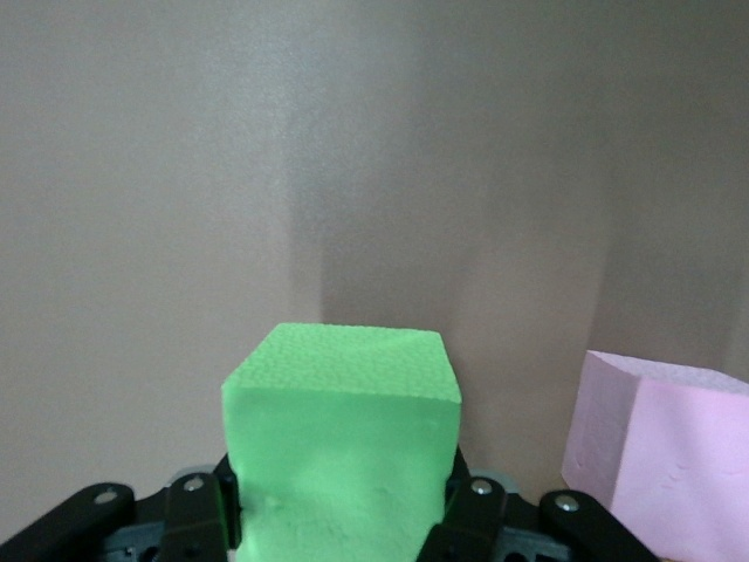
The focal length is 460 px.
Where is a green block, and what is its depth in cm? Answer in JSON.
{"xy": [342, 415], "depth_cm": 11.2}
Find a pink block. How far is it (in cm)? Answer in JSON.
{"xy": [659, 439], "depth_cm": 16.0}
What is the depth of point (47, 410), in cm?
22.5
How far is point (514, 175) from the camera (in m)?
0.210
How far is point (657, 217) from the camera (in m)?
0.209
